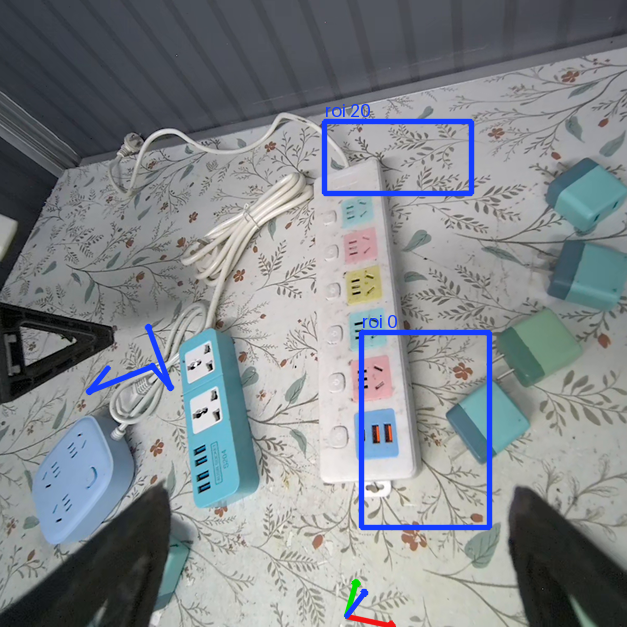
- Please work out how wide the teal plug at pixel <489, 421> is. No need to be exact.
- 2 inches
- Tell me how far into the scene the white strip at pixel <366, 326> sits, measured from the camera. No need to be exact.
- 12 inches
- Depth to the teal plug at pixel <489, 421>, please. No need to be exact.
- 10 inches
